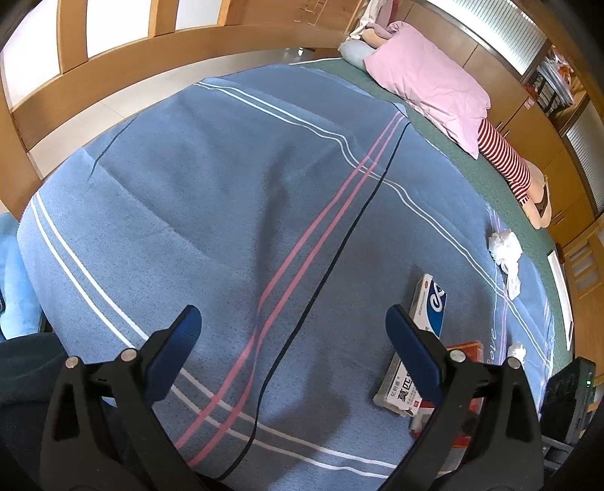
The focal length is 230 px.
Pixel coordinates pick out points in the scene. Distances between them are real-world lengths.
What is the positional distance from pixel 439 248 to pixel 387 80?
59.4 cm

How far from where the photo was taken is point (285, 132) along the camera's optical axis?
270 millimetres

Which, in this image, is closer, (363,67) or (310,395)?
(310,395)

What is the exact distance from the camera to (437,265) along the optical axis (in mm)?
251

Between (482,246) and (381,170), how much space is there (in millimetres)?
246

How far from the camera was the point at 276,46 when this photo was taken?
412mm

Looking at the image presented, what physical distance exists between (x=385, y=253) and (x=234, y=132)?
0.726 ft

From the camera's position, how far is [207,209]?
0.630ft

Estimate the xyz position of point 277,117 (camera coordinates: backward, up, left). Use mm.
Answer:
(-286, 173, 21)

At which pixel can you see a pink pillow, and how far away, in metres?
[426, 83], 0.519 metres

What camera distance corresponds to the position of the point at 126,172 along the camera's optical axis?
18.3 centimetres

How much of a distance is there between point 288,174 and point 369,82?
59.0 cm

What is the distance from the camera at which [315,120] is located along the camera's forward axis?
297mm

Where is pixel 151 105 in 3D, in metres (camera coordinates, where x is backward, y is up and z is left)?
(-0.265, 0.216, 0.221)

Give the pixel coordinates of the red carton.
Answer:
(467, 348)

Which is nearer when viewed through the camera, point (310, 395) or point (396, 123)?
point (310, 395)

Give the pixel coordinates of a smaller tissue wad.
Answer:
(517, 349)

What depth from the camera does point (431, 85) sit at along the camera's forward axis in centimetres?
51.9

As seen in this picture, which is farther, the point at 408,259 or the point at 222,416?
the point at 408,259

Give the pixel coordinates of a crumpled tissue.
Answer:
(504, 245)

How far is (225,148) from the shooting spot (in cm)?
23.3

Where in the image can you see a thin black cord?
(342, 246)
